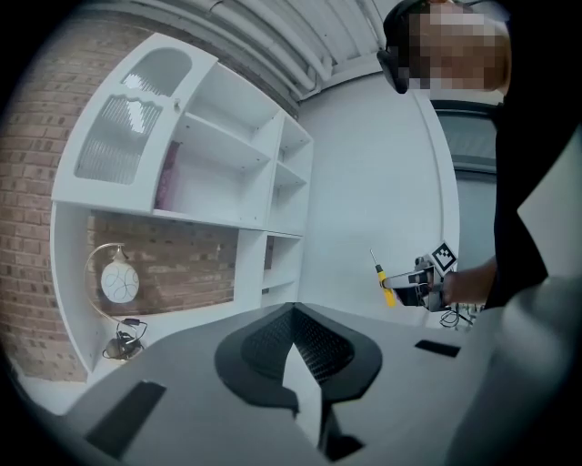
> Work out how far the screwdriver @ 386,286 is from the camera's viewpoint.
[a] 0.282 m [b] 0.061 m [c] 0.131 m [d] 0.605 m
[a]
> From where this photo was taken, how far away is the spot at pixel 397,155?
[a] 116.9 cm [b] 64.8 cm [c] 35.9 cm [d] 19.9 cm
[b]
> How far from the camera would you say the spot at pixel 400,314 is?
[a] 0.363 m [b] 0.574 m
[b]
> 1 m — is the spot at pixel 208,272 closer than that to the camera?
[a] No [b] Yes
[b]
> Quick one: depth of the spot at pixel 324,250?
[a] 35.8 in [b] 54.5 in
[a]
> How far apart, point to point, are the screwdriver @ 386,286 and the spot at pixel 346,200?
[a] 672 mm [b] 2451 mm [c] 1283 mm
[a]
